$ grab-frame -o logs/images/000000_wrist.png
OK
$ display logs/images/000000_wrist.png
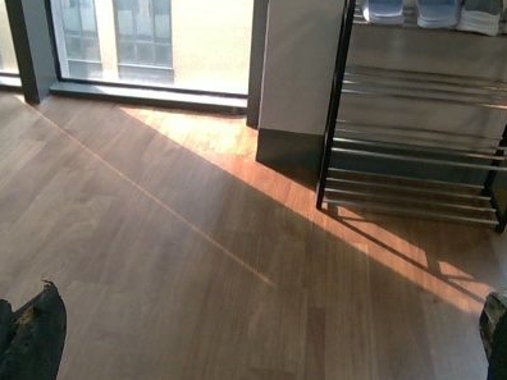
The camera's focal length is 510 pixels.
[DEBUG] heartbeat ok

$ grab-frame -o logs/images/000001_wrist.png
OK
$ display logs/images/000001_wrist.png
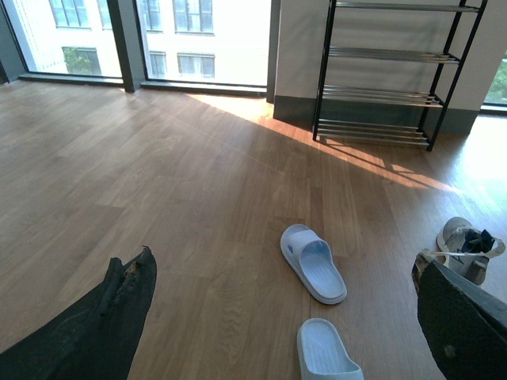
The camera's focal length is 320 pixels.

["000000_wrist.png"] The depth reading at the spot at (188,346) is 96 centimetres.
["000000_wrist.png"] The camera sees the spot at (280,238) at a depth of 122 centimetres.
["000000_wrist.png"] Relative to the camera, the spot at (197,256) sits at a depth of 116 centimetres.
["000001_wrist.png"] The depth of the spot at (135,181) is 106 centimetres.
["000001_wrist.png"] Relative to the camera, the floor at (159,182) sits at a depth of 106 centimetres.
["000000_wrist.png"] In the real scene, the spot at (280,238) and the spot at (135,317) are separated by 40 centimetres, point to point.
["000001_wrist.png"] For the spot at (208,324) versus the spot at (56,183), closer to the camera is the spot at (208,324).
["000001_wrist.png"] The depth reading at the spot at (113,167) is 114 centimetres.
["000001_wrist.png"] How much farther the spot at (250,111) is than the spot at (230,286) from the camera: 89 centimetres.
